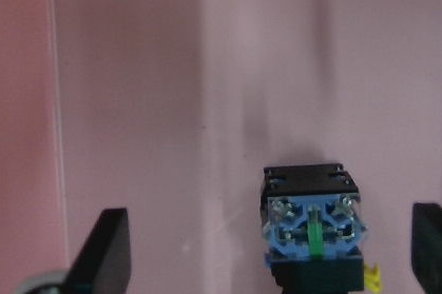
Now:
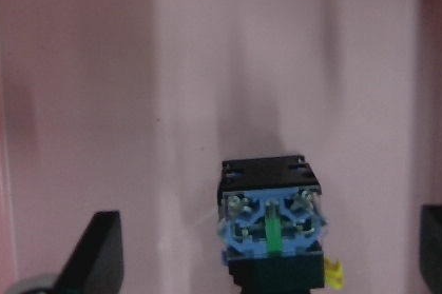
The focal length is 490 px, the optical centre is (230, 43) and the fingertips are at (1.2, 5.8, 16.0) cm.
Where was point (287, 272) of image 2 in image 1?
[327, 275]
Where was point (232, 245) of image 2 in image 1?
[276, 247]
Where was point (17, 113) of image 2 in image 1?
[72, 113]
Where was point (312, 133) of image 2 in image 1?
[351, 142]
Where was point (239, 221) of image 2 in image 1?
[283, 225]
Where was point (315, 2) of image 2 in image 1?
[354, 17]
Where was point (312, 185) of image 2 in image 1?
[352, 193]
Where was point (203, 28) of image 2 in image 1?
[246, 41]
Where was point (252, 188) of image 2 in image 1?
[295, 194]
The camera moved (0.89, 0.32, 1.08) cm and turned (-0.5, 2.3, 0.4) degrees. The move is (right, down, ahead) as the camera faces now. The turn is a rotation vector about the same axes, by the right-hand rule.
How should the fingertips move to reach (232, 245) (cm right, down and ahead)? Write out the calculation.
Same point in image 1: (276, 247)
Lens distortion: small
Without the rotation = (276, 247) rotated by (0.5, -2.3, -0.4) degrees = (257, 241)
Parallax in x = 257 - 232 = 25 px
Pixels from centre = 257 - 230 = 27 px
Depth = (focal length × move right - pixels from centre × move ahead) / parallax = (490 × 0.89 - 27 × 1.08) / 25 = (436.1 - 29.16) / 25 = 406.94 / 25 = 16.3 cm
Right of the camera = (x - centre x) × depth / focal length = (232 - 230) × 16.3 / 490 = 0.1 cm
Down from the camera = (y - centre y) × depth / focal length = (245 - 43) × 16.3 / 490 = 6.7 cm
From the fingertips = (right, down, depth) - fingertips = (0.1, 6.7, 16.3) - (1.2, 5.8, 16.0) = (-1.1, 0.9, 0.3) cm
Would closing now pinch that exact spot? yes
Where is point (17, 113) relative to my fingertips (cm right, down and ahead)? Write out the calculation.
Same point in image 1: (72, 113)
Lens distortion: small
Without the rotation = (72, 113) rotated by (0.5, -2.3, -0.4) degrees = (51, 111)
Parallax in x = 51 - 17 = 34 px
Pixels from centre = 51 - 230 = -179 px
Depth = (focal length × move right - pixels from centre × move ahead) / parallax = (490 × 0.89 - (-179) × 1.08) / 34 = (436.1 - (-193.32)) / 34 = 629.42 / 34 = 18.5 cm
Right of the camera = (x - centre x) × depth / focal length = (17 - 230) × 18.5 / 490 = -8.0 cm
Down from the camera = (y - centre y) × depth / focal length = (113 - 43) × 18.5 / 490 = 2.6 cm
From the fingertips = (right, down, depth) - fingertips = (-8.0, 2.6, 18.5) - (1.2, 5.8, 16.0) = (-9.2, -3.2, 2.5) cm
Would closing now pinch that exact spot? no
